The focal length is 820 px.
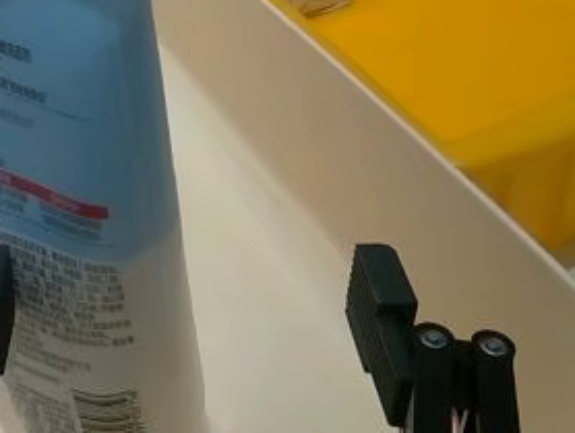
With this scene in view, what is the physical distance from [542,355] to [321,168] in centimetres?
9.7

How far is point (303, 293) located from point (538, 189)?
0.270ft

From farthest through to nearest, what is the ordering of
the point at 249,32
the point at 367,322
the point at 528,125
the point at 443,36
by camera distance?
1. the point at 443,36
2. the point at 249,32
3. the point at 528,125
4. the point at 367,322

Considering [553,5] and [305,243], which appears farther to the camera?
[553,5]

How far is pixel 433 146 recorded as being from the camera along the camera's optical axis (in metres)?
0.222

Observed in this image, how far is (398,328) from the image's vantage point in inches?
6.60

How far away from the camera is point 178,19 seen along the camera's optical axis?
34.2 centimetres

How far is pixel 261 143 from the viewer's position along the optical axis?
30.8 cm

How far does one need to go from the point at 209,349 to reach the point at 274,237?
5.0cm

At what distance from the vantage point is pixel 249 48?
287mm

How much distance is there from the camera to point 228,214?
309mm

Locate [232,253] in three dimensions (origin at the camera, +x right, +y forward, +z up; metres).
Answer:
(-0.020, 0.296, -0.013)

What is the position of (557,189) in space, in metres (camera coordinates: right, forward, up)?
(0.079, 0.258, 0.009)

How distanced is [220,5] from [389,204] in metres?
0.107

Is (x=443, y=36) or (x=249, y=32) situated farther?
(x=443, y=36)

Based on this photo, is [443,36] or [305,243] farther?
[443,36]

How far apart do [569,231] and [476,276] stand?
0.285 ft

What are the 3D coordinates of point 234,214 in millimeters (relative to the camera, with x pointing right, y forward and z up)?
(-20, 309, 1)

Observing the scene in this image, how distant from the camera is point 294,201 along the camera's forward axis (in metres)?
0.298

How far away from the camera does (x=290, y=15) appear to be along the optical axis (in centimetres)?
26.8

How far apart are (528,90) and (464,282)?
0.507 ft

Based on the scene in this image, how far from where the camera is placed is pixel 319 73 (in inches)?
9.79

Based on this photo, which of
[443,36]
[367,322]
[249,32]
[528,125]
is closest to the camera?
[367,322]
